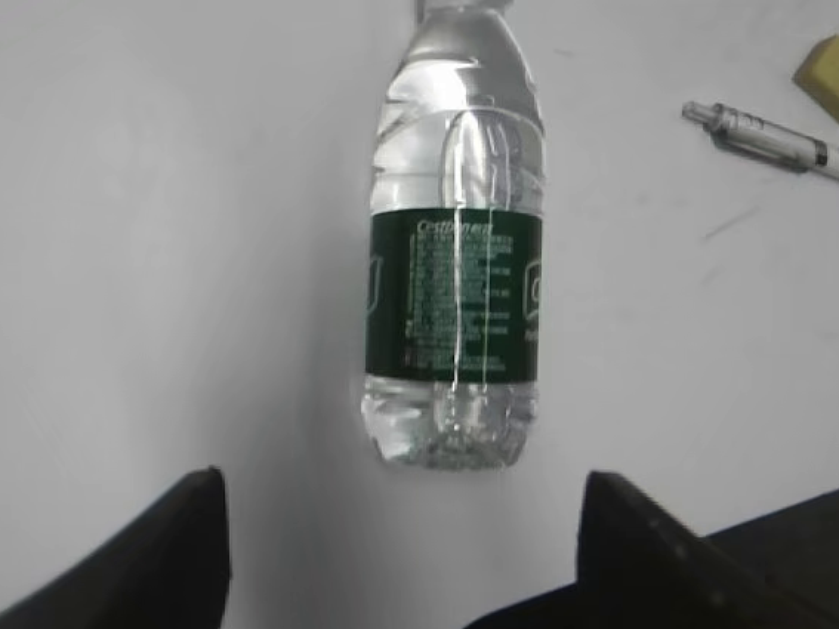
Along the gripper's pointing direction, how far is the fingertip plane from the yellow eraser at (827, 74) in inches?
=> 8.4 inches along the approach axis.
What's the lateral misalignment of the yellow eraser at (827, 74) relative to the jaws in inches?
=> 6.8 inches to the right.
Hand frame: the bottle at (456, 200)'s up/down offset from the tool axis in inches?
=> Move 1.3 inches up.
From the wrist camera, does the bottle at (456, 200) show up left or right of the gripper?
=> That's right.
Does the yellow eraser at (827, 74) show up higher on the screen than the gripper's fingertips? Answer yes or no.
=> Yes.
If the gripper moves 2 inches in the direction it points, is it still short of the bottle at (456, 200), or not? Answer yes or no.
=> Yes.
